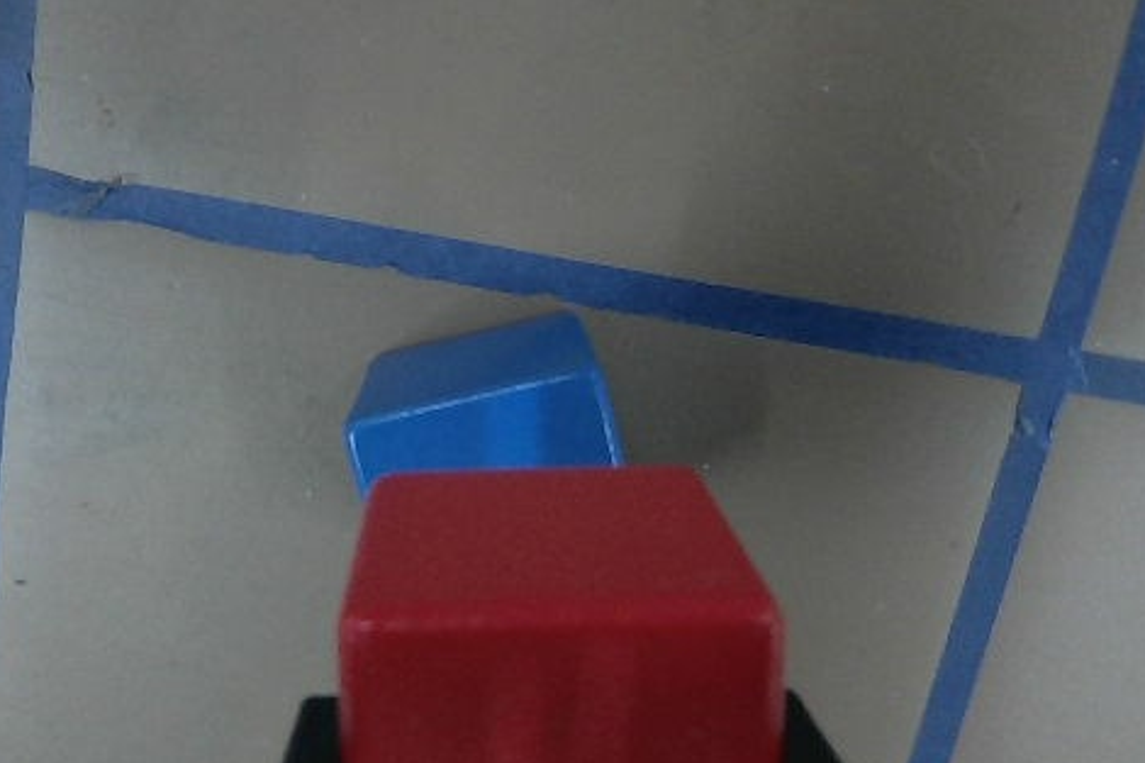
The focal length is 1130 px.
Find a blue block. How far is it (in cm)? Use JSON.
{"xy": [481, 405], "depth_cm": 20.8}
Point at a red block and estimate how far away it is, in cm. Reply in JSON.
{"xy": [556, 676], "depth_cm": 12.6}
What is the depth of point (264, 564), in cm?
27.0
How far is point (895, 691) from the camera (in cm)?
27.4
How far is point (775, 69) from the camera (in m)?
0.240
